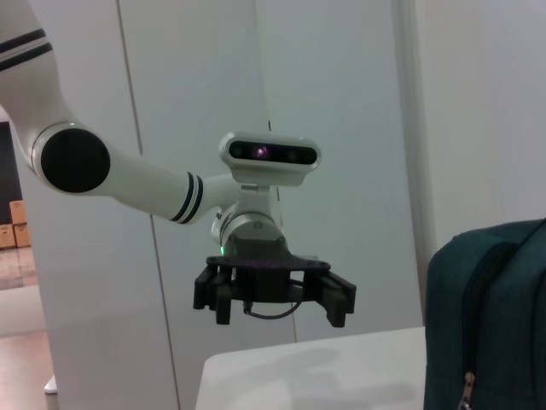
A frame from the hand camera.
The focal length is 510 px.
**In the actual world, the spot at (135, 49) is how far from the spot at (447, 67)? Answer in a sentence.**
Taking depth into account, the spot at (135, 49) and the spot at (447, 67) are 0.78 m apart.

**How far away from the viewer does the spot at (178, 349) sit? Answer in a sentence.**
Along the camera's viewing axis, the spot at (178, 349) is 1.46 m out.

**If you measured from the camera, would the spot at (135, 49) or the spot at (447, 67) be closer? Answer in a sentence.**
From the camera's viewpoint, the closer of the spot at (135, 49) and the spot at (447, 67) is the spot at (447, 67).

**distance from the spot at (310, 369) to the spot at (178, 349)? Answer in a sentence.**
Between the spot at (310, 369) and the spot at (178, 349), the distance is 0.85 m.

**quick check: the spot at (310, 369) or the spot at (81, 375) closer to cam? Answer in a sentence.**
Between the spot at (310, 369) and the spot at (81, 375), the lens is nearest to the spot at (310, 369).

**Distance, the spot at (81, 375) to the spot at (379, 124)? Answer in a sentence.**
Taking depth into account, the spot at (81, 375) and the spot at (379, 124) are 1.07 m apart.

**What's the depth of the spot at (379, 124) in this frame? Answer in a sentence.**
The estimated depth of the spot at (379, 124) from the camera is 1.35 m.

